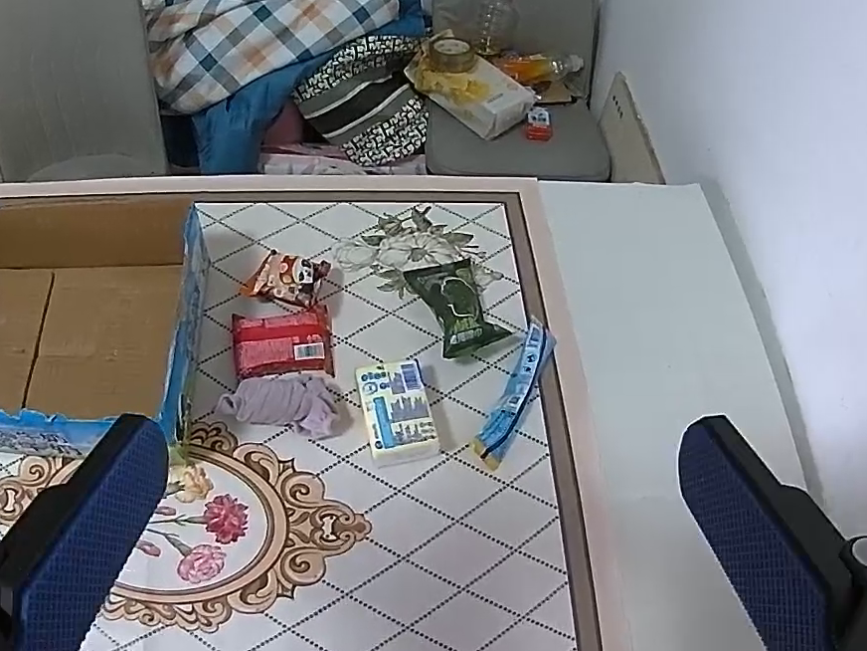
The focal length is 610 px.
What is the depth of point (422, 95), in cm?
136.3
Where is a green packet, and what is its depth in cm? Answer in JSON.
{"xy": [455, 311], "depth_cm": 63.1}
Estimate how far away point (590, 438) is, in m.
0.598
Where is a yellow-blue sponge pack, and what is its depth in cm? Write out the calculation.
Pixel: (401, 412)
Opposite edges: (364, 418), (429, 402)
Span in pixels = sqrt((429 - 364)^2 + (418 - 402)^2) = 67 px
Real span: about 6.3 cm
Depth = focal length * real span / span in pixels = 610 * 6.3 / 67 = 57.4 cm
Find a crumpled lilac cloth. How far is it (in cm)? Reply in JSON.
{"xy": [284, 405], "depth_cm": 59.0}
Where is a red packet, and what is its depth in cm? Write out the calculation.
Pixel: (284, 342)
Opposite edges: (232, 347), (331, 341)
Span in pixels = sqrt((331 - 232)^2 + (347 - 341)^2) = 99 px
Real span: about 10.4 cm
Depth = focal length * real span / span in pixels = 610 * 10.4 / 99 = 64.1 cm
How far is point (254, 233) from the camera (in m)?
0.729
